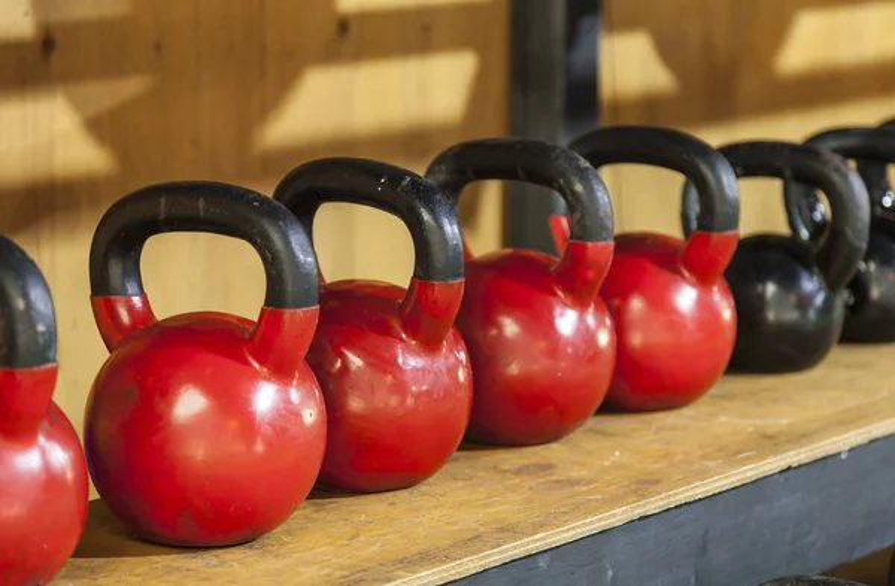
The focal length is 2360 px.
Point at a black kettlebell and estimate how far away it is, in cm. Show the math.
Pixel: (789, 264)
Edges: (780, 372), (804, 145)
Size in pixels = √((804 − 780)² + (372 − 145)²) = 228 px
Physical size ≈ 23.1 cm
Depth = focal length × physical size ÷ size in pixels = 2360 × 23.1 ÷ 228 = 239.1 cm
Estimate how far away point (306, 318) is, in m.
1.816
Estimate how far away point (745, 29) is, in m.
3.091
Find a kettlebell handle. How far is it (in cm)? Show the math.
Pixel: (215, 219)
Edges: (96, 234), (316, 288)
Size in pixels = √((316 − 96)² + (288 − 234)²) = 227 px
Physical size ≈ 17.5 cm
Depth = focal length × physical size ÷ size in pixels = 2360 × 17.5 ÷ 227 = 181.9 cm
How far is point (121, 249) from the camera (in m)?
1.876
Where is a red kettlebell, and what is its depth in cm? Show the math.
Pixel: (205, 376)
Edges: (199, 182), (208, 546)
Size in pixels = √((208 − 199)² + (546 − 182)²) = 364 px
Physical size ≈ 27.9 cm
Depth = focal length × physical size ÷ size in pixels = 2360 × 27.9 ÷ 364 = 180.9 cm
